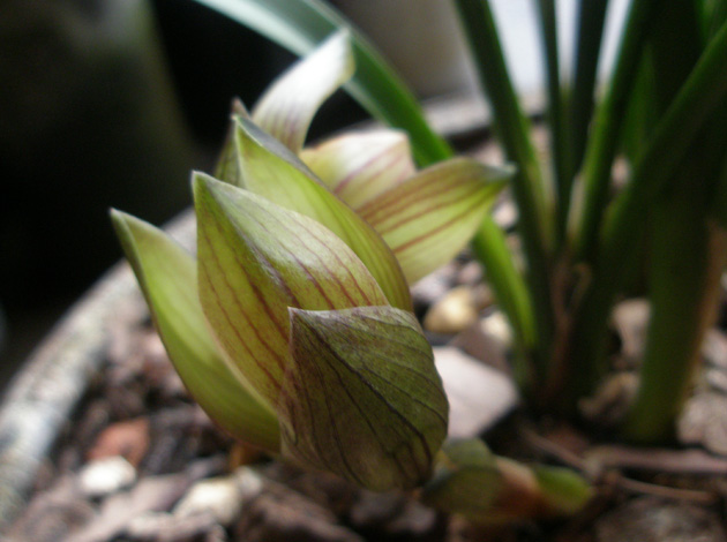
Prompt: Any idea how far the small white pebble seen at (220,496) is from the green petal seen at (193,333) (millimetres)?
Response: About 48 millimetres.

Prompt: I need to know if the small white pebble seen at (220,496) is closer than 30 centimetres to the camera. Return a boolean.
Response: true

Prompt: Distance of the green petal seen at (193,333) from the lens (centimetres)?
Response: I'd estimate 8.7 centimetres.

